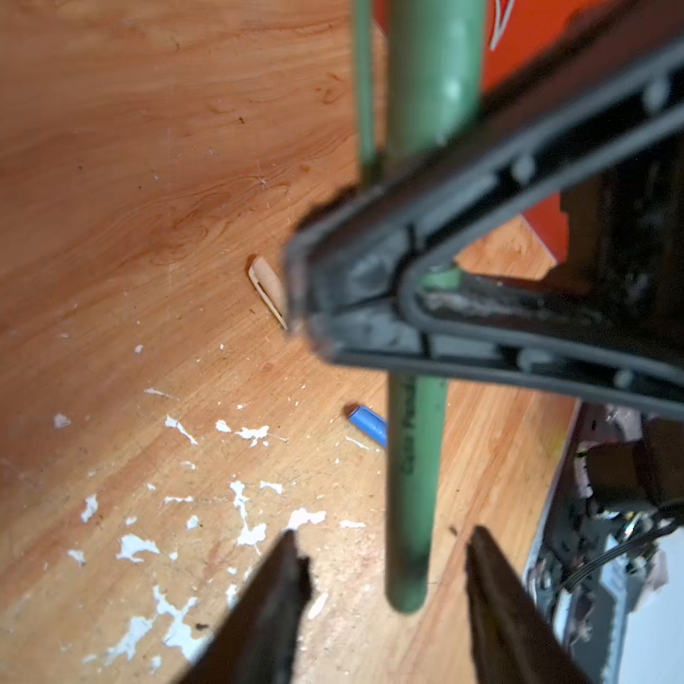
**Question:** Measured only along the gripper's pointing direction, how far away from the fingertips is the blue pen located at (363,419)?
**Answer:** The blue pen located at (363,419) is 16.5 centimetres ahead.

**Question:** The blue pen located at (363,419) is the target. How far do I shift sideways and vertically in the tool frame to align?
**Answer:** The in-plane displacement from the gripper axis to the blue pen located at (363,419) amounts to 0.8 centimetres to the left and 9.6 centimetres down.

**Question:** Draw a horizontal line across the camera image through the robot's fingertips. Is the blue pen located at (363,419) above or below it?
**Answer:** In the camera image, the blue pen located at (363,419) is above the robot's fingertips.

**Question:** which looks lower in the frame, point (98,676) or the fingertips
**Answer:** In the frame, point (98,676) appears lower than the fingertips.

